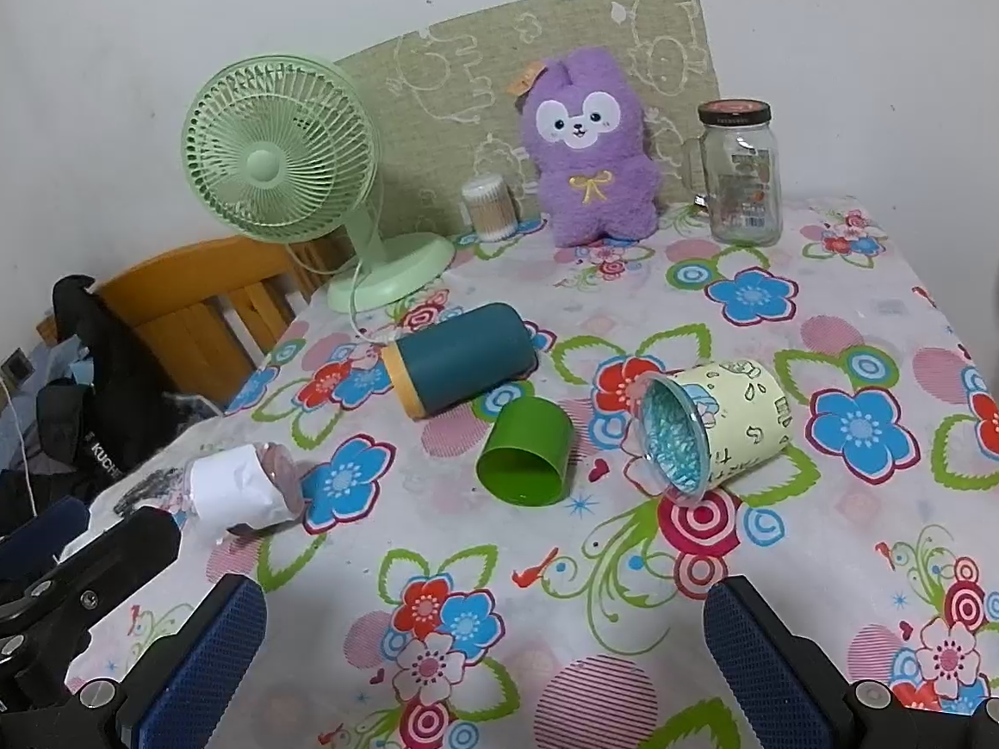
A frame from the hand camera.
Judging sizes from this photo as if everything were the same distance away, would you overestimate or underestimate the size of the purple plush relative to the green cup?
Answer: underestimate
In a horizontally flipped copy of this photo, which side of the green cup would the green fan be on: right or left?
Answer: right
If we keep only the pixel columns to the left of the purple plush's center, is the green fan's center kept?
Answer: yes
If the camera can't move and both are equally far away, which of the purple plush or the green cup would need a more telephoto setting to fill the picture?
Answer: the green cup
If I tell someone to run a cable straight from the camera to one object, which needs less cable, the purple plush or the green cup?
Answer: the green cup
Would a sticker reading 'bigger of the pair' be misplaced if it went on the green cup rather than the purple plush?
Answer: yes
